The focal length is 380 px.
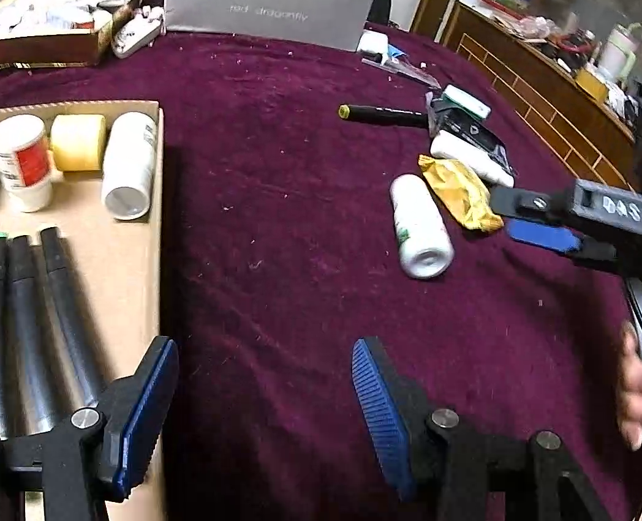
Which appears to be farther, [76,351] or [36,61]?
[36,61]

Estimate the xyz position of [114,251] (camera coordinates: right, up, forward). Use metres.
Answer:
(-0.116, 0.005, 0.190)

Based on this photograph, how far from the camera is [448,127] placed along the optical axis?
0.360m

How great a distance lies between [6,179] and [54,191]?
0.134ft

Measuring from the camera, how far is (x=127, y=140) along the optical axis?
205mm

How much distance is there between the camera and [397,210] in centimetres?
26.8

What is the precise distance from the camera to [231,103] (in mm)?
325

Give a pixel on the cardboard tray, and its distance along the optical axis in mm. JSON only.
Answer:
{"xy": [138, 265], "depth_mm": 191}

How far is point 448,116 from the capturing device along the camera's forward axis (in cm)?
36.1

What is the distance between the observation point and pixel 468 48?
122.2cm

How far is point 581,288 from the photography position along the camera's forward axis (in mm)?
319

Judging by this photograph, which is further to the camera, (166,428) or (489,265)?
(489,265)

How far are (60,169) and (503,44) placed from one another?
4.480 feet

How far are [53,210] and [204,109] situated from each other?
17.0 centimetres

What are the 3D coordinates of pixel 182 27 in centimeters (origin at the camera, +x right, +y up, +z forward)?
(-17.3, 31.3, 40.7)

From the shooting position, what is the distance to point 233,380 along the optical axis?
17.2cm

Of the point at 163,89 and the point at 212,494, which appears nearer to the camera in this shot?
the point at 212,494

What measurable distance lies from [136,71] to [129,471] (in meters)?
0.389
